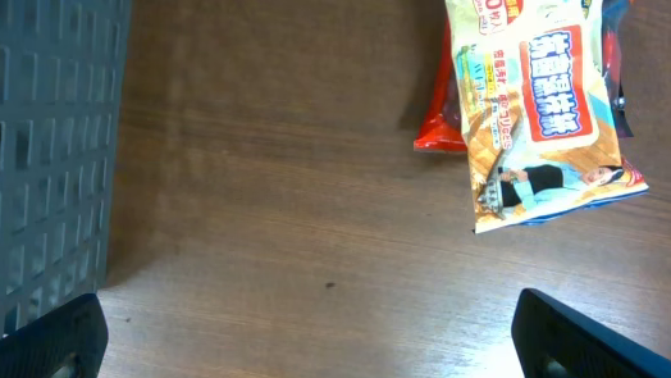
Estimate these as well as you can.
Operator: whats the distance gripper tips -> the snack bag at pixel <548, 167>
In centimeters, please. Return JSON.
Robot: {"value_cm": 27.9}
